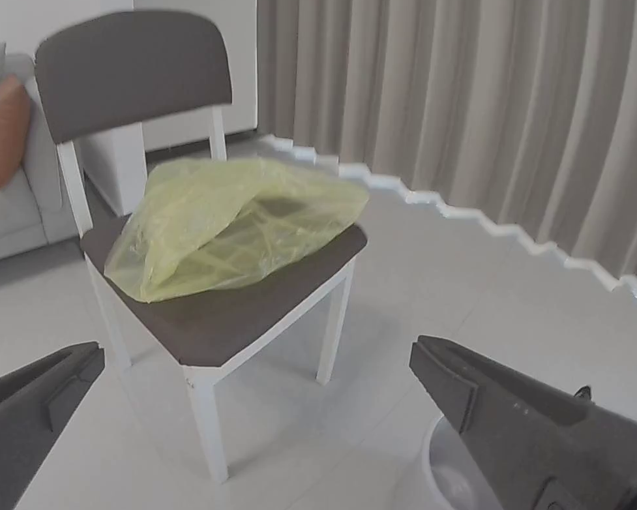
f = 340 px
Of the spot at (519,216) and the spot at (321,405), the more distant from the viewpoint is the spot at (519,216).
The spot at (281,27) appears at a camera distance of 1.82 meters.
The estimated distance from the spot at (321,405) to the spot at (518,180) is 1.21 meters.
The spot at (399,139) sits 1.73 meters from the camera.
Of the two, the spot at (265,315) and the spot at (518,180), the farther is the spot at (518,180).
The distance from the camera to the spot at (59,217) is 0.91 meters.
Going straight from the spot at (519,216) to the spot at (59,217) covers 1.86 meters.
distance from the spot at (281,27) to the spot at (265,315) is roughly 2.01 meters
